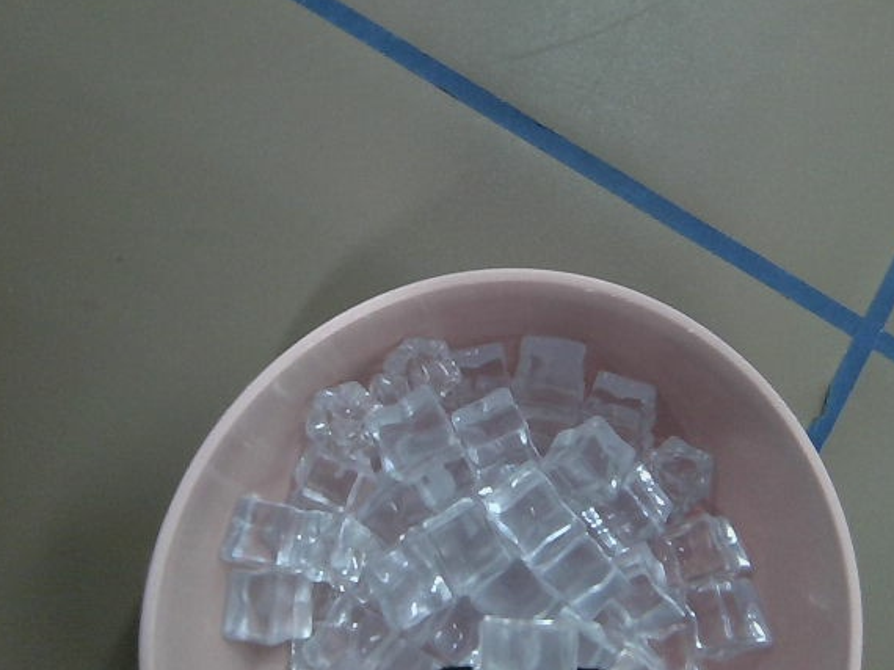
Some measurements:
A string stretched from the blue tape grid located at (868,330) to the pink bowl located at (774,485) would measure 0.13 m.
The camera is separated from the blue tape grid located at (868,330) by 0.32 m.
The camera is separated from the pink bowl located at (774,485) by 0.23 m.
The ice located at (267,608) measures 0.03 m across.
